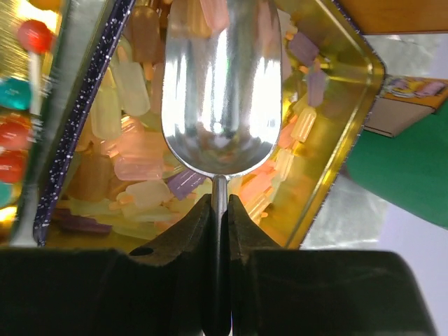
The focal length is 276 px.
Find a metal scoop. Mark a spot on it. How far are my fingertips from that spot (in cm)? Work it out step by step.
Where the fingertips would meet: at (219, 200), depth ≈ 14.9 cm
Metal scoop: at (220, 91), depth ≈ 12.5 cm
Forward = object depth - fingertip depth = 12.5 - 14.9 = -2.4 cm
Right of the fingertips ≈ 0.1 cm
Down from the fingertips ≈ -5.2 cm
Straight-line distance = √(forward² + right² + down²) = √((-2.4)² + 0.1² + (-5.2)²) = 5.7 cm
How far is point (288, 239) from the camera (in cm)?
21.9
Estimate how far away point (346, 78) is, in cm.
21.0
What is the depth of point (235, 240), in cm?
8.5
